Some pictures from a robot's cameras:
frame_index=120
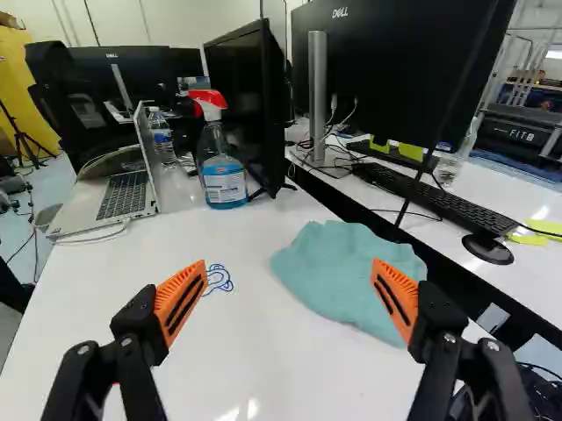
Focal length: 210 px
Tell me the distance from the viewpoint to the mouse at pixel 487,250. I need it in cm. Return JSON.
{"result_cm": 41.5}

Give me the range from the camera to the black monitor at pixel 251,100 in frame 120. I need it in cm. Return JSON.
{"result_cm": 46.3}

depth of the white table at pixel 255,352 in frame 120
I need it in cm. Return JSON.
{"result_cm": 27.0}

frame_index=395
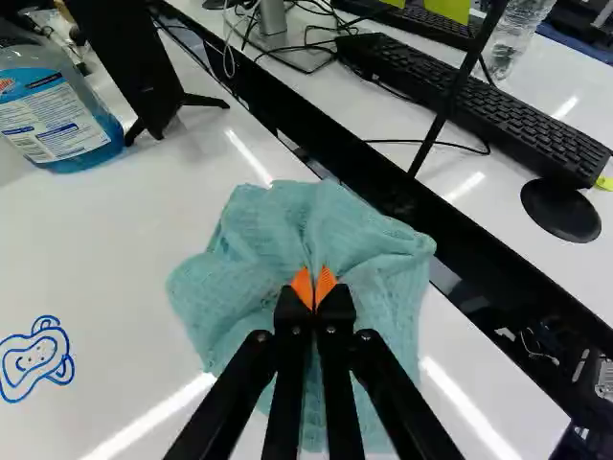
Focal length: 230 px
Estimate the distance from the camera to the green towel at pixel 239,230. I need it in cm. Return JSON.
{"result_cm": 21.4}

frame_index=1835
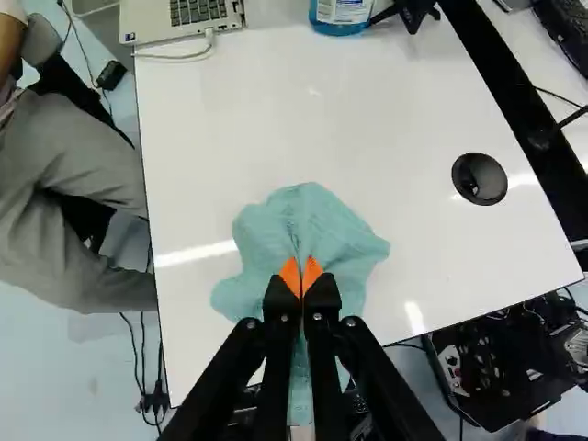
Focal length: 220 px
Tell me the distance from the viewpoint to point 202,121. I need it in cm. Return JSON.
{"result_cm": 35.0}

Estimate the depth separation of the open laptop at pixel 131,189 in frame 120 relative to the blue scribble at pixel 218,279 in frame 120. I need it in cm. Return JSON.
{"result_cm": 23.6}

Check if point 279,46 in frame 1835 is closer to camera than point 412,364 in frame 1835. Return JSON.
{"result": true}

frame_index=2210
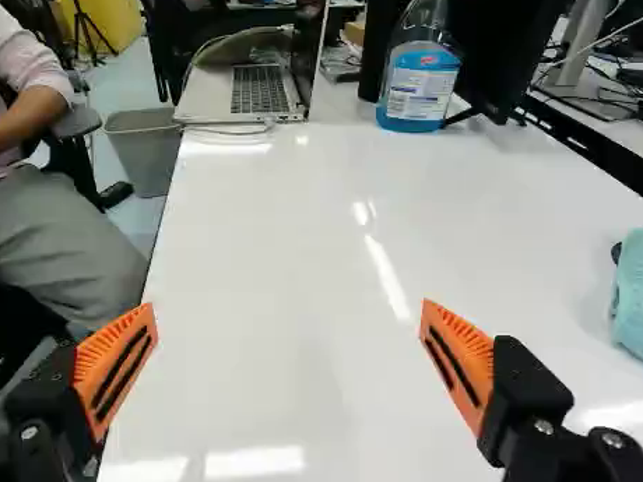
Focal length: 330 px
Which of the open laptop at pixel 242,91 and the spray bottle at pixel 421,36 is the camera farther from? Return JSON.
{"result": "open laptop"}

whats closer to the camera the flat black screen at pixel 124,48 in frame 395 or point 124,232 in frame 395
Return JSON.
{"result": "flat black screen at pixel 124,48 in frame 395"}

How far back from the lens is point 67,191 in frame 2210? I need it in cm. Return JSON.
{"result_cm": 63.3}

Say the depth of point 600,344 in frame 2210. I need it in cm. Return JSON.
{"result_cm": 28.2}

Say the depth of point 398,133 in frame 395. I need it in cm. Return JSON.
{"result_cm": 31.8}

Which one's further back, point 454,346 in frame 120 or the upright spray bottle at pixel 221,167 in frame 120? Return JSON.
{"result": "upright spray bottle at pixel 221,167 in frame 120"}

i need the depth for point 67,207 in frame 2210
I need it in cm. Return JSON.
{"result_cm": 59.5}

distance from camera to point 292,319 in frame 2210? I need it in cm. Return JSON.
{"result_cm": 27.2}

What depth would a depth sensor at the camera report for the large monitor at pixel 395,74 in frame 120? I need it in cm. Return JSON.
{"result_cm": 51.8}

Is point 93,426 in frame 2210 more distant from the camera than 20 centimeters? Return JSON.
{"result": false}

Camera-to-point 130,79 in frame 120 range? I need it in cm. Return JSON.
{"result_cm": 142.2}

